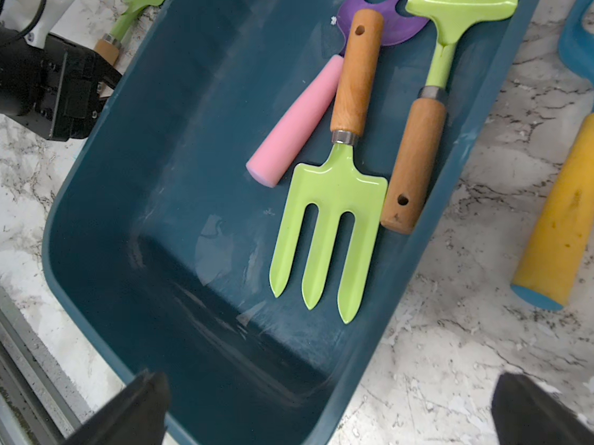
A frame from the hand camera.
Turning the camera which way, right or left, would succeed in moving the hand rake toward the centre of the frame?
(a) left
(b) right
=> (b)
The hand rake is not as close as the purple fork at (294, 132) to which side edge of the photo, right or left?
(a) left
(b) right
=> (a)
